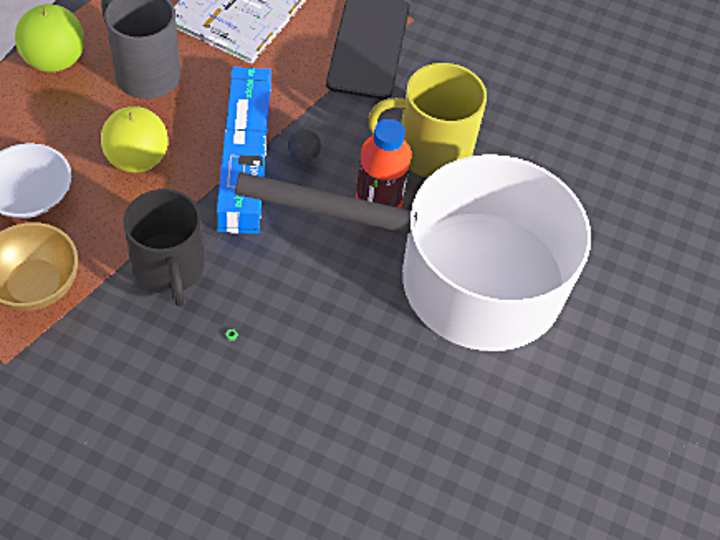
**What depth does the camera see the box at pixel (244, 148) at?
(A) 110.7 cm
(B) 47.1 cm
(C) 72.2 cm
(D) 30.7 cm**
(A) 110.7 cm

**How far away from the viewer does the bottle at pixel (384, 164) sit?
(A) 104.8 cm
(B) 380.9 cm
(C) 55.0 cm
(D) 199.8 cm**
(A) 104.8 cm

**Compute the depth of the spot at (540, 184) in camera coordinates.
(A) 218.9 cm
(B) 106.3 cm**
(B) 106.3 cm

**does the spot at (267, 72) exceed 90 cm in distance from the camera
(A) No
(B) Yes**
(B) Yes

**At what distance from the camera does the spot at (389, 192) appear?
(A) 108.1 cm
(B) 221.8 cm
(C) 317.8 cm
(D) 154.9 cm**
(A) 108.1 cm

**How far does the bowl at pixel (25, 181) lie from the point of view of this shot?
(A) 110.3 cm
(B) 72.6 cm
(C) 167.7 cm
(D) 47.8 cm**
(A) 110.3 cm

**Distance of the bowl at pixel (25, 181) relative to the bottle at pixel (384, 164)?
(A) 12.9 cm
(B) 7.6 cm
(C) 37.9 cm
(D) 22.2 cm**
(C) 37.9 cm

